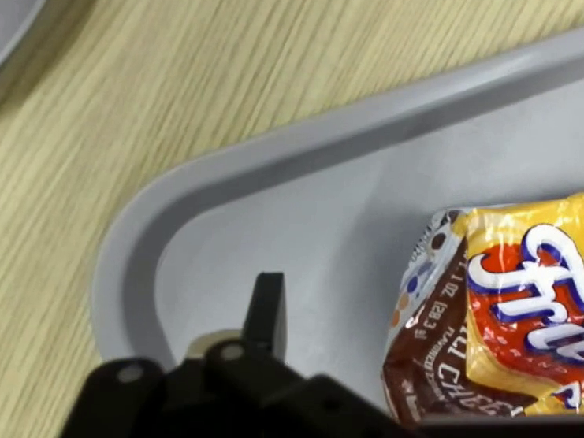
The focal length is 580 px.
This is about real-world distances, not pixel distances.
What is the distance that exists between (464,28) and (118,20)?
0.136 meters

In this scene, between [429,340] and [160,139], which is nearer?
[429,340]

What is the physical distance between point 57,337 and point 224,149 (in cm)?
10.0

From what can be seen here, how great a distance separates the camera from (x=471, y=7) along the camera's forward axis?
23.4 cm

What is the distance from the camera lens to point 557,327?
201 mm

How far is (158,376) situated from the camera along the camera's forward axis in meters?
0.110

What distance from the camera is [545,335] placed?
0.660 ft

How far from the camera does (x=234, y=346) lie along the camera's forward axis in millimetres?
119

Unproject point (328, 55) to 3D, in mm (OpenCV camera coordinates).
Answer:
(15, -65, 231)

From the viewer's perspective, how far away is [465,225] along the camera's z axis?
20.7 cm

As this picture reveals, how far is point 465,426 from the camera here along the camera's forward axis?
95 millimetres

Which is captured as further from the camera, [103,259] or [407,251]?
[407,251]

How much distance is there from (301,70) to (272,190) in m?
0.049

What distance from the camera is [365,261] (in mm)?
241

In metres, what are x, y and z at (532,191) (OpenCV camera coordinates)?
(0.104, -0.012, 0.243)

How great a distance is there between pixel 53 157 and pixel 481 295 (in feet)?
0.550

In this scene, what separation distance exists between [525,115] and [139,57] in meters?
0.158

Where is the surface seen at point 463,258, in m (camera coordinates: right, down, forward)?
(0.062, 0.014, 0.205)

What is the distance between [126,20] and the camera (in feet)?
0.731

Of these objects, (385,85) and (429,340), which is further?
(385,85)
